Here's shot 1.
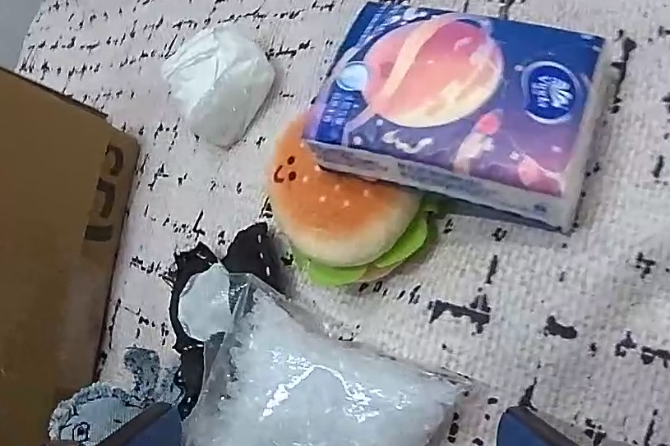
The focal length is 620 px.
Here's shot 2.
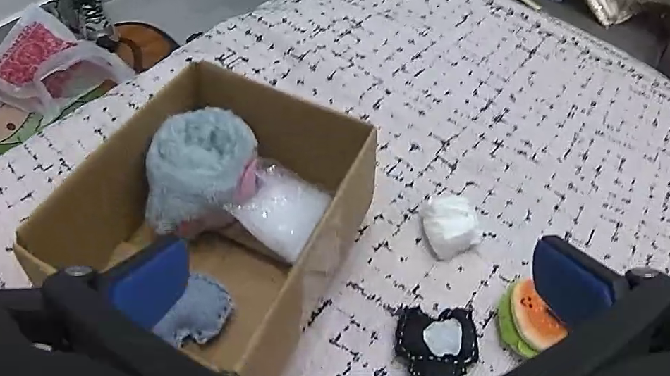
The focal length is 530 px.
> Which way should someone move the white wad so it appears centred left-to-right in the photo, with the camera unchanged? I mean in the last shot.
left
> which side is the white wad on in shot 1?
left
